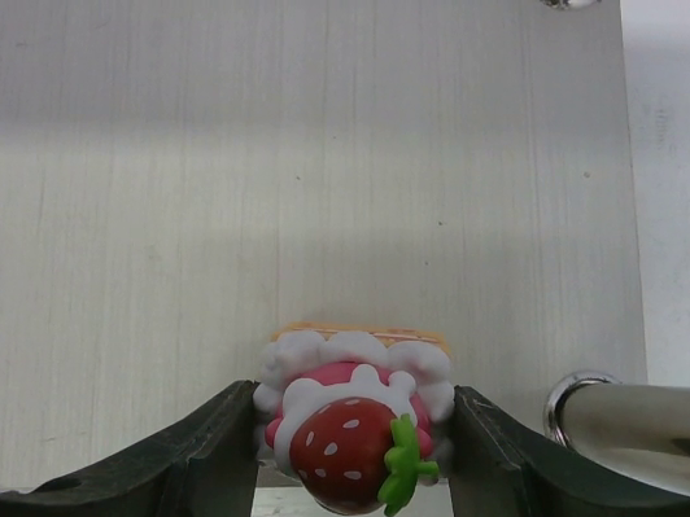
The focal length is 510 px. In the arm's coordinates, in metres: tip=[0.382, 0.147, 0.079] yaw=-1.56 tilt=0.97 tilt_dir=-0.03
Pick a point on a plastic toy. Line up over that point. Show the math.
Plastic toy: pixel (348, 421)
Where the gripper would land: (345, 373)
Offset right in the image: about -0.001 m
Offset up in the image: about -0.009 m
Image right, in the arm's axes = (cos(yaw), sin(yaw)) = (cos(-1.56), sin(-1.56)) = (0.011, -1.000)
Image up, in the arm's axes = (-sin(yaw), cos(yaw)) = (1.000, 0.011)
Move = offset right * image right + offset up * image up = -0.001 * (0.011, -1.000) + (-0.009) * (1.000, 0.011) = (-0.009, 0.001) m
New position = tip + move = (0.382, 0.147) + (-0.009, 0.001) = (0.373, 0.148) m
Length of the move = sqrt((-0.009)^2 + 0.001^2) = 0.009 m
Lined up before the move (within 0.02 m)? 0.009 < 0.02, so yes
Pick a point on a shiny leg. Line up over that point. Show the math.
Shiny leg: pixel (669, 428)
Where the gripper would land: (345, 373)
Offset right in the image: about 0.070 m
Offset up in the image: about -0.012 m
Image right, in the arm's axes = (cos(yaw), sin(yaw)) = (cos(-1.56), sin(-1.56)) = (0.011, -1.000)
Image up, in the arm's axes = (-sin(yaw), cos(yaw)) = (1.000, 0.011)
Move = offset right * image right + offset up * image up = 0.070 * (0.011, -1.000) + (-0.012) * (1.000, 0.011) = (-0.011, -0.070) m
New position = tip + move = (0.382, 0.147) + (-0.011, -0.070) = (0.371, 0.077) m
Length of the move = sqrt((-0.011)^2 + (-0.070)^2) = 0.071 m
Lined up before the move (within 0.02 m)? 0.071 >= 0.02, so no
